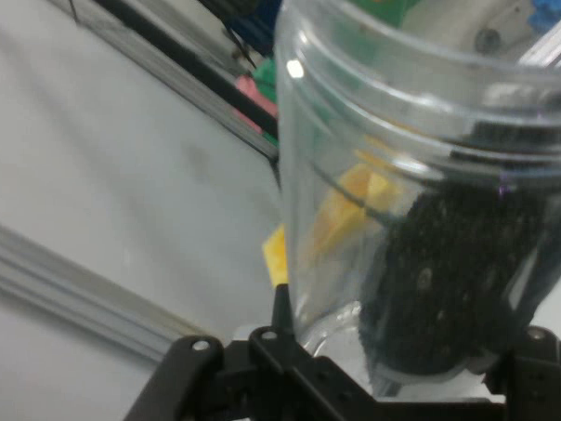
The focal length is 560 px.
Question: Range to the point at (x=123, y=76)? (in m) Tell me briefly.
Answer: Looks like 1.85 m.

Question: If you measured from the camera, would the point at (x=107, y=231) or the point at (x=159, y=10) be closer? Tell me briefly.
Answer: The point at (x=107, y=231) is closest.

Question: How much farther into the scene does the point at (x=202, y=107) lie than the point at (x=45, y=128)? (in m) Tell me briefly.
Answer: I'd say 0.94 m.

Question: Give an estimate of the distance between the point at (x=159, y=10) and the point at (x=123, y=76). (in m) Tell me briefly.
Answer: My estimate is 1.68 m.

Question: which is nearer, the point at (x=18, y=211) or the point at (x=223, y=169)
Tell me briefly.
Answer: I'd say the point at (x=18, y=211).

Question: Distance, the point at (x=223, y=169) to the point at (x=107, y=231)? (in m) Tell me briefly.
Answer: roughly 0.76 m

